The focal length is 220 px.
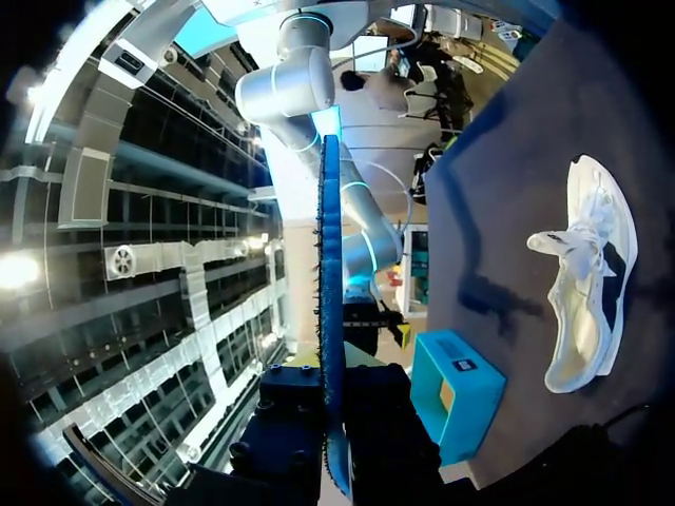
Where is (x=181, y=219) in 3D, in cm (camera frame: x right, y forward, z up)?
(-372.0, 444.1, 94.1)

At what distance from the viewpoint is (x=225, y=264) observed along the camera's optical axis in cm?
576.0

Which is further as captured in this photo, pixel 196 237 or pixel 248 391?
pixel 248 391

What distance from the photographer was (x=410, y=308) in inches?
72.98

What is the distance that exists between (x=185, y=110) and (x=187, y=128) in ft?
1.72

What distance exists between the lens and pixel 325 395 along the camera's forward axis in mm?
69

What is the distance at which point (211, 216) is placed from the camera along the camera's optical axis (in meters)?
5.40

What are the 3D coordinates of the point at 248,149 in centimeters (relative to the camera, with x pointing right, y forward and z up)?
(-289.4, 641.3, 365.1)

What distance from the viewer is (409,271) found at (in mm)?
1767

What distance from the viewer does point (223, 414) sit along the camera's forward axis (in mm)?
4254

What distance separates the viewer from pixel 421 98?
1.46 m

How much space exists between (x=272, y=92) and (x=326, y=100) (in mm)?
96

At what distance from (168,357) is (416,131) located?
5367mm

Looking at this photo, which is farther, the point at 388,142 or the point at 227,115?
the point at 227,115

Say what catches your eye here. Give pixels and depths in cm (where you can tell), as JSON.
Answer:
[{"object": "shoe", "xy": [585, 286]}, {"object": "insole", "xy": [330, 316], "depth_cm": 7.5}]

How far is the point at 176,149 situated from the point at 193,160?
625 mm

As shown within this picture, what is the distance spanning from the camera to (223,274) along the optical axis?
558.8 cm

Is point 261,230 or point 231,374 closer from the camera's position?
point 231,374
